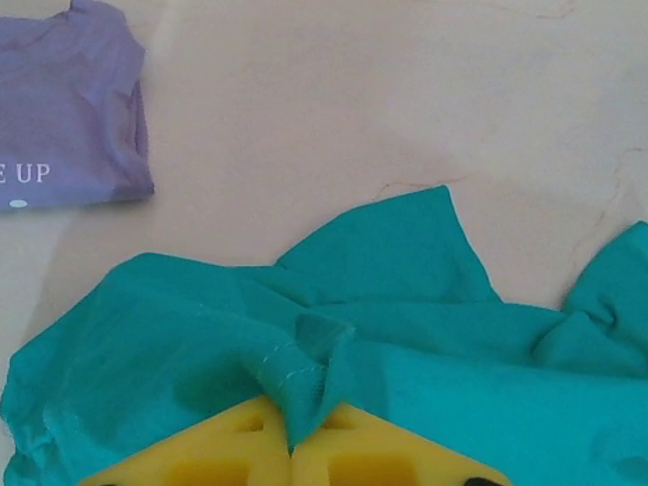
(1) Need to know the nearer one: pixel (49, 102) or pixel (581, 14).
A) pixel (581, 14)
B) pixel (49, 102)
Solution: B) pixel (49, 102)
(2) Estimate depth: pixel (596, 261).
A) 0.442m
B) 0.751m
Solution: A) 0.442m
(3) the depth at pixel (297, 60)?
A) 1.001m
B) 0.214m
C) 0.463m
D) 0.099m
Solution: C) 0.463m
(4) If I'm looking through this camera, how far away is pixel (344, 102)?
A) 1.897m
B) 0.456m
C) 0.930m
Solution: B) 0.456m
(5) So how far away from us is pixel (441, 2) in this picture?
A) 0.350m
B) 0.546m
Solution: B) 0.546m
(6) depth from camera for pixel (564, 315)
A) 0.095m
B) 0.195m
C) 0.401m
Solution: C) 0.401m
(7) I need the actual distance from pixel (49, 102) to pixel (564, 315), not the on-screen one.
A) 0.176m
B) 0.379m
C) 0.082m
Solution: B) 0.379m
